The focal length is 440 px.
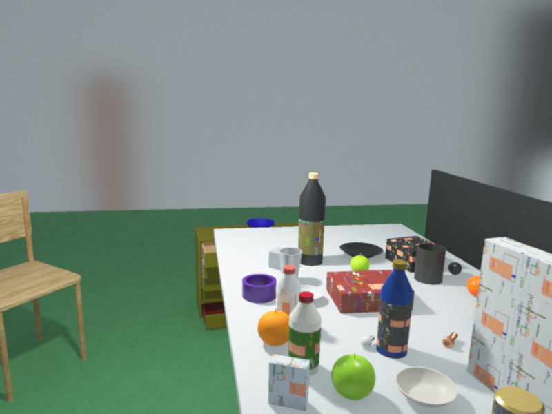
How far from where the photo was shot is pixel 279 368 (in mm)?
784

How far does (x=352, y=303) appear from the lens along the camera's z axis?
115.6 centimetres

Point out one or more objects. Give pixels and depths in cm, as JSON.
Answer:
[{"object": "bottle", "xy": [312, 222], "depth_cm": 145.6}, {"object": "box", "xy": [357, 290], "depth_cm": 117.0}, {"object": "plate", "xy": [361, 248], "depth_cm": 166.7}, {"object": "bulb", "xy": [366, 341], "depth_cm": 98.8}]

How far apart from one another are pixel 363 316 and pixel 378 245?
2.040 feet

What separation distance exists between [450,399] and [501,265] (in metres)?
0.27

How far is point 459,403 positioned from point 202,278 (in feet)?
6.61

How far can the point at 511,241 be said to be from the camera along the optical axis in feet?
2.74

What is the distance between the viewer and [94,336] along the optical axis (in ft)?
8.23

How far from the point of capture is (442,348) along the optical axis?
1006 mm

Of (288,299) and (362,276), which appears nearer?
(288,299)

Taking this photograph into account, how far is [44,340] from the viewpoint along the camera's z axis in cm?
245.5

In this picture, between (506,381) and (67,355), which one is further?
(67,355)

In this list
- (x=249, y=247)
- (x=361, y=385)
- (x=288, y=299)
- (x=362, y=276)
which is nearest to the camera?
(x=361, y=385)

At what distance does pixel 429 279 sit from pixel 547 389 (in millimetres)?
623

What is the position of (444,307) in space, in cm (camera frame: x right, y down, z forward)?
(46.5, 27.7, 121.0)

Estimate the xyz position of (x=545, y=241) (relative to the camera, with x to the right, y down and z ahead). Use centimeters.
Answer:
(84.4, 10.9, 137.3)

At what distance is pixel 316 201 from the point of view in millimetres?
1441

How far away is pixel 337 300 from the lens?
1.19 metres
